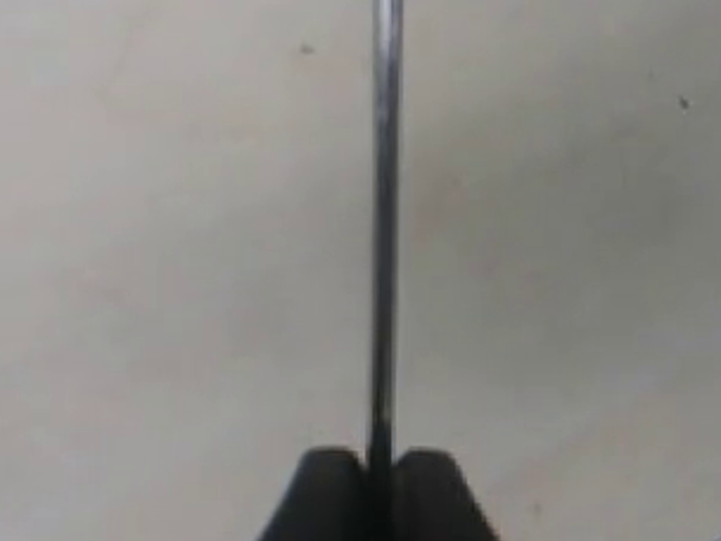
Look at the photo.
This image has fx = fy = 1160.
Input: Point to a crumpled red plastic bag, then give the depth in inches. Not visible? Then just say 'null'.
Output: null
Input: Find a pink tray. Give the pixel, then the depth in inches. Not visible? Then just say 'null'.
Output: null
